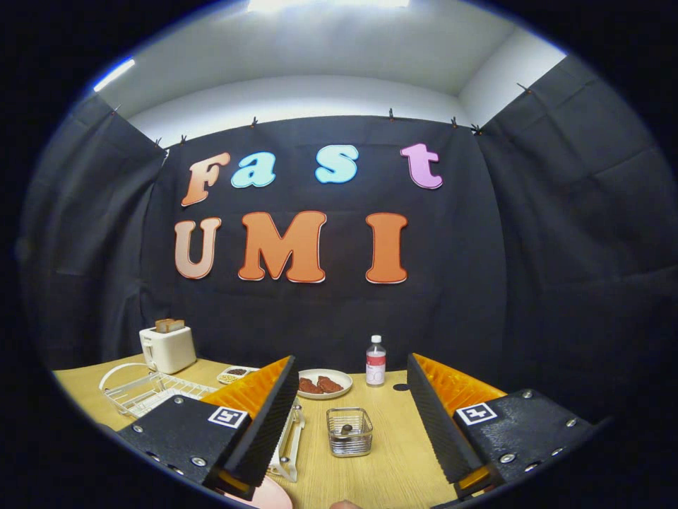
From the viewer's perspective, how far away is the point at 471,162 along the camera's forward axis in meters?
0.861

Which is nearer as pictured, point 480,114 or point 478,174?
point 478,174

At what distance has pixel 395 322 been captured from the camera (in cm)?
77.2

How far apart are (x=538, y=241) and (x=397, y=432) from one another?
2.749 ft

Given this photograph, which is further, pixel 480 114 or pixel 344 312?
pixel 480 114

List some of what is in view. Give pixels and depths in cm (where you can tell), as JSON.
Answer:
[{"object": "pink plate", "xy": [268, 495]}, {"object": "white toaster", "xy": [167, 347], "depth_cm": 50.4}, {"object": "small wire basket", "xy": [350, 430]}, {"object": "small dish", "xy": [236, 373], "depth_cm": 61.6}, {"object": "clear bottle", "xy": [376, 360]}, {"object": "white wire dish rack", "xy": [149, 393]}]

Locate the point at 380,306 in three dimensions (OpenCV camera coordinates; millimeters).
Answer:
(145, 210, 787)

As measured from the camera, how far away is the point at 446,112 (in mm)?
1169

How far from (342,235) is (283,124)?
0.804 m

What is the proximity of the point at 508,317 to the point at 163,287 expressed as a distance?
1.542 metres

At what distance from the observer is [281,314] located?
80.0cm

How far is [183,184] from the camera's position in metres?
0.978

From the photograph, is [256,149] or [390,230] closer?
[390,230]

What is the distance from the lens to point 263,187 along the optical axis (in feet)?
3.018

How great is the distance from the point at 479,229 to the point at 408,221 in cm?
30.1

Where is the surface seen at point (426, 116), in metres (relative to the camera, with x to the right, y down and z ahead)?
(0.540, -1.026, 1.150)

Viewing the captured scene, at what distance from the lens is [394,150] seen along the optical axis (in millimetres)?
920

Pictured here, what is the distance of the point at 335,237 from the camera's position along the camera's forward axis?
843 mm
